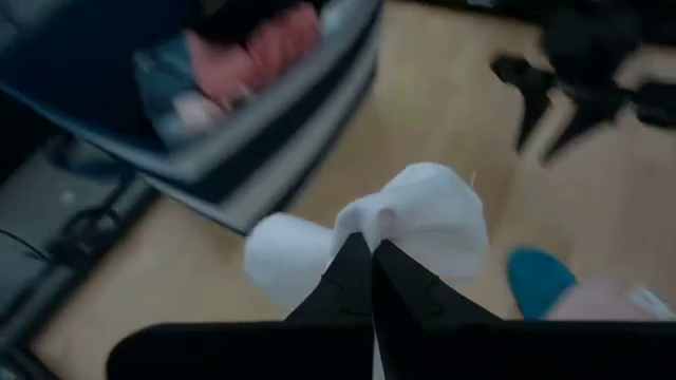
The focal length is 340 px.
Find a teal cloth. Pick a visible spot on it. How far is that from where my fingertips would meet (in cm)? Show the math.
Where the fingertips would meet: at (372, 252), depth ≈ 11.0 cm
Teal cloth: at (541, 278), depth ≈ 39.2 cm
Forward = object depth - fingertip depth = 39.2 - 11.0 = 28.2 cm
Right of the fingertips ≈ 22.2 cm
Down from the fingertips ≈ 7.9 cm
Distance = √(forward² + right² + down²) = √(28.2² + 22.2² + 7.9²) = 36.7 cm
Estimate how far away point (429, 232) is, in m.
0.127
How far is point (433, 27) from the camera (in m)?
0.693
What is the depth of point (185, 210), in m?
0.522
